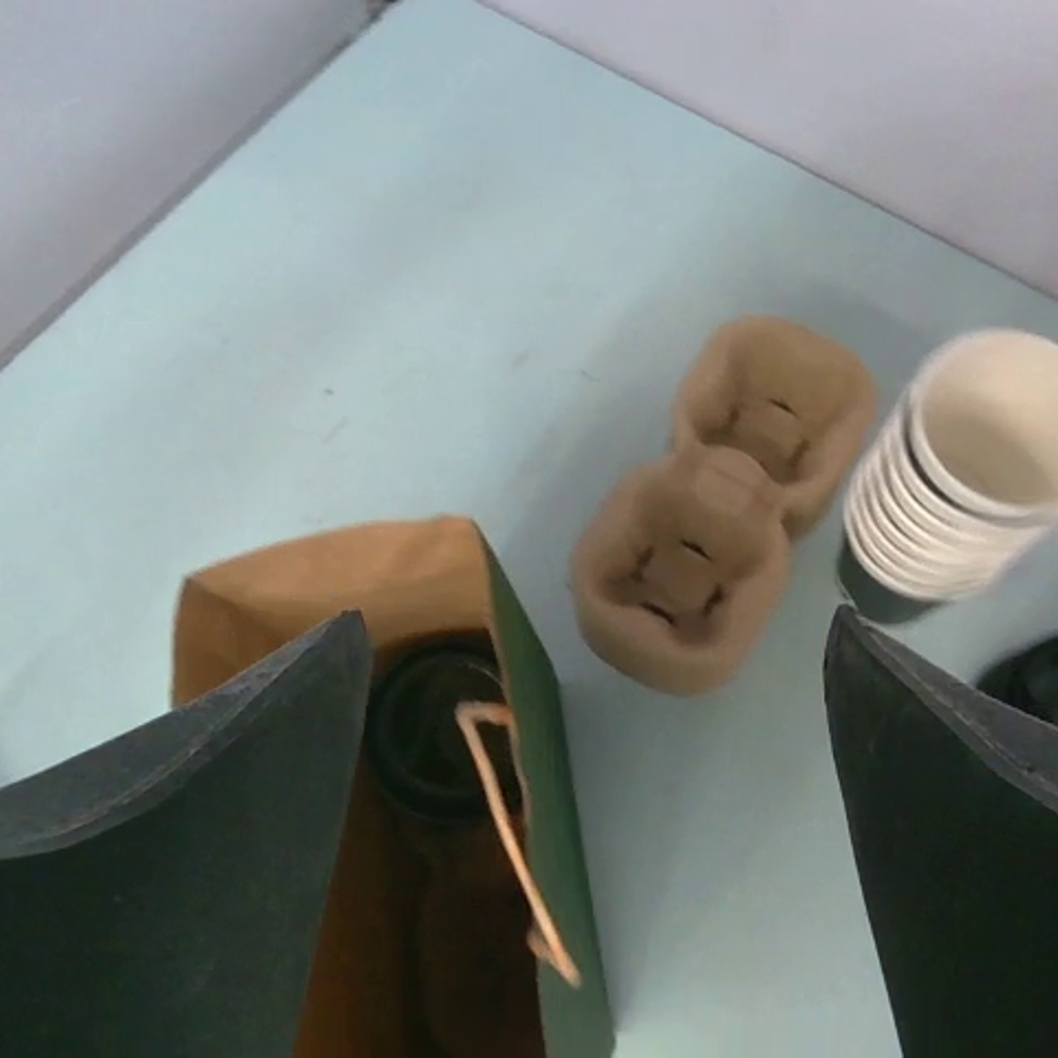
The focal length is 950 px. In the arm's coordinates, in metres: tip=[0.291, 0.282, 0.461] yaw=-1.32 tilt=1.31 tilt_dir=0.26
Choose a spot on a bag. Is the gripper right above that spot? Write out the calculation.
Bag: at (455, 902)
Going straight down, the gripper lands at: (637, 866)
Error right in the image ≈ -0.102 m
Error up in the image ≈ -0.020 m
Image right, in the arm's axes = (cos(yaw), sin(yaw)) = (cos(-1.32), sin(-1.32)) = (0.248, -0.969)
Image up, in the arm's axes = (-sin(yaw), cos(yaw)) = (0.969, 0.248)
Move = error right · image right + error up · image up = -0.102 · (0.248, -0.969) + (-0.020) · (0.969, 0.248) = (-0.045, 0.094) m
New position = tip + move = (0.291, 0.282) + (-0.045, 0.094) = (0.246, 0.376) m
Length of the move = √((-0.045)² + 0.094²) = 0.104 m
Lined up (within 0.02 m)? 0.104 ≥ 0.02, so no
